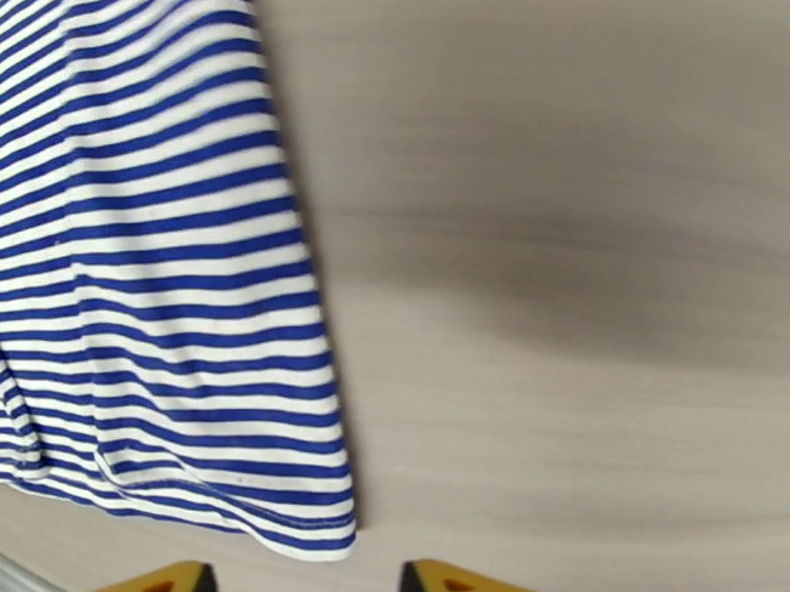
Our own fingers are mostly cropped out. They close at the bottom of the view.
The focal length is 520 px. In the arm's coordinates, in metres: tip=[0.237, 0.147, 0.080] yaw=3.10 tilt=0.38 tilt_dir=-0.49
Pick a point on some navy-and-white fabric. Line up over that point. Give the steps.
Navy-and-white fabric: at (112, 294)
Where the gripper would land: (404, 424)
Error right in the image ≈ -0.098 m
Error up in the image ≈ 0.037 m
Image right, in the arm's axes = (cos(yaw), sin(yaw)) = (cos(3.10), sin(3.10)) = (-0.999, 0.042)
Image up, in the arm's axes = (-sin(yaw), cos(yaw)) = (-0.042, -0.999)
Move = error right * image right + error up * image up = -0.098 * (-0.999, 0.042) + 0.037 * (-0.042, -0.999) = (0.096, -0.041) m
Goal = tip + move = (0.237, 0.147) + (0.096, -0.041) = (0.333, 0.106) m
Distance to move = sqrt(0.096^2 + (-0.041)^2) = 0.104 m
Lined up to begin with (within 0.02 m)? 0.104 >= 0.02, so no
